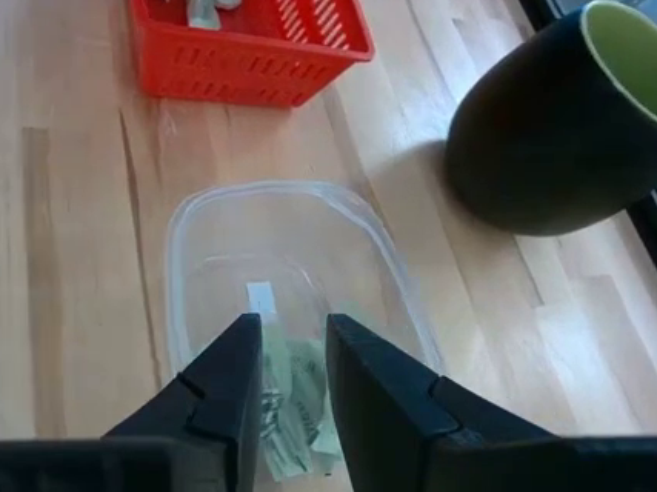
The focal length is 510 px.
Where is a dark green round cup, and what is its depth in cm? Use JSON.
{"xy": [590, 114], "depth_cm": 22.0}
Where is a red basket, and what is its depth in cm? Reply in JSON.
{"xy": [302, 6], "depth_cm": 28.1}
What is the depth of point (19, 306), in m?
0.188
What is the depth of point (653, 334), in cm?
32.1
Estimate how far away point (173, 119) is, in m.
0.249
